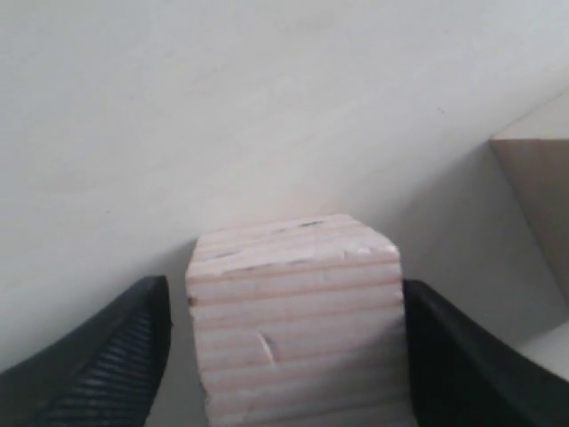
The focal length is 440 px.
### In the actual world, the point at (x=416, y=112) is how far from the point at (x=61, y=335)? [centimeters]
Around 14 cm.

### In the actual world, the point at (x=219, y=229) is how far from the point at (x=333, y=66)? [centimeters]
Around 7 cm.

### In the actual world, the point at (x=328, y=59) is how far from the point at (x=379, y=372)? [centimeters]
Around 10 cm.

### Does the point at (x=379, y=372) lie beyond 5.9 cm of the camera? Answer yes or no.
Yes.

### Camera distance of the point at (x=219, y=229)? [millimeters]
Around 147 mm.

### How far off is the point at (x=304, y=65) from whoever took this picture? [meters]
Around 0.14 m.

